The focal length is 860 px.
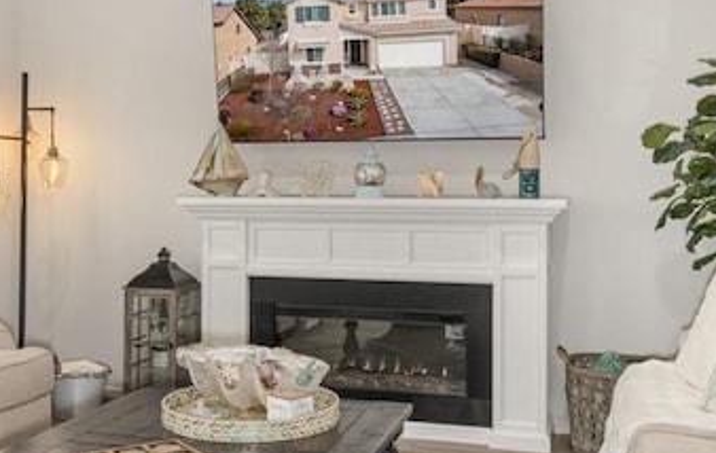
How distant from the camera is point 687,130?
333 centimetres

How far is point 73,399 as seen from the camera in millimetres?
4296

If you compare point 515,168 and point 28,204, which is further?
point 28,204

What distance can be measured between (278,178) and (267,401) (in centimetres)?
226

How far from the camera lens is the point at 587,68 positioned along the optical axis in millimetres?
4090

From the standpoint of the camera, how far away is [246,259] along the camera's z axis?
4286mm

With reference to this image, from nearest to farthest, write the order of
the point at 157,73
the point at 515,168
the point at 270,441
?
1. the point at 270,441
2. the point at 515,168
3. the point at 157,73

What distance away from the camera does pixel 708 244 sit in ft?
13.1

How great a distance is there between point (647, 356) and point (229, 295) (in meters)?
2.03

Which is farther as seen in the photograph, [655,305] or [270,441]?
[655,305]

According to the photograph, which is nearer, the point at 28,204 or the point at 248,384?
the point at 248,384

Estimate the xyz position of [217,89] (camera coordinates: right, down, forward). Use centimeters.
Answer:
(-74, -72, 451)

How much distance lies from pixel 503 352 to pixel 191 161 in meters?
1.97

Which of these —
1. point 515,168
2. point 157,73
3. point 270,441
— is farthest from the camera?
point 157,73

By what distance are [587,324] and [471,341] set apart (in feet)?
1.94

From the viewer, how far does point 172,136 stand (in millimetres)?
4701

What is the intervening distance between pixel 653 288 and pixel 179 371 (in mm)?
2368

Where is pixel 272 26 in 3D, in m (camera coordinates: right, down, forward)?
(-0.43, -1.00, 4.28)

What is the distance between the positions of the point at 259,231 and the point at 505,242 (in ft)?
3.97

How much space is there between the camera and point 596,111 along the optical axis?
13.4 ft

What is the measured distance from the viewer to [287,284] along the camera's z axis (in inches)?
168

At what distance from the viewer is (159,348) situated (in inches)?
176

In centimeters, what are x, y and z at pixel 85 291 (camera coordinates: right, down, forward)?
(-155, 37, 488)
